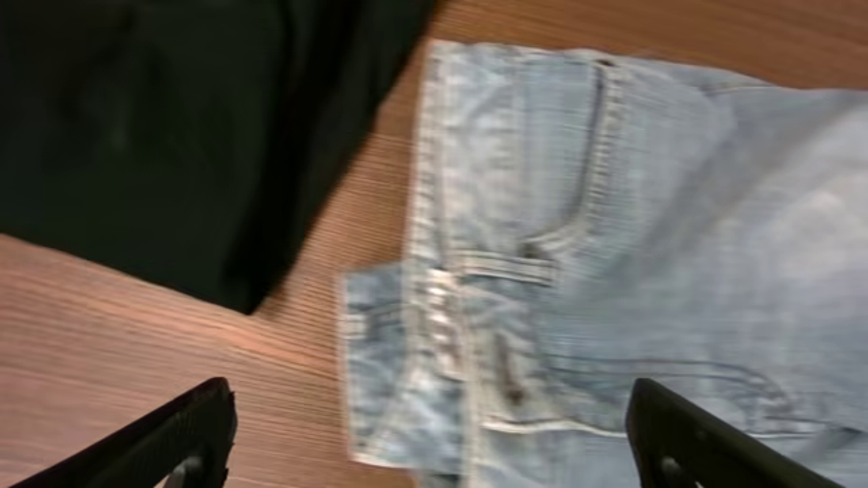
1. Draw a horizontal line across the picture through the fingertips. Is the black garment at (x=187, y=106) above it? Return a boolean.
True
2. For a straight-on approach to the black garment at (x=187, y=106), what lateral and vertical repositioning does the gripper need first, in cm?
left by 11.6; up by 4.0
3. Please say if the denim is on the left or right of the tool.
right
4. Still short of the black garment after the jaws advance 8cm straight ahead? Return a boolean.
True
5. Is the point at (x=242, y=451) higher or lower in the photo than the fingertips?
Lower
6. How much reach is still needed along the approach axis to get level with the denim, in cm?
13.8
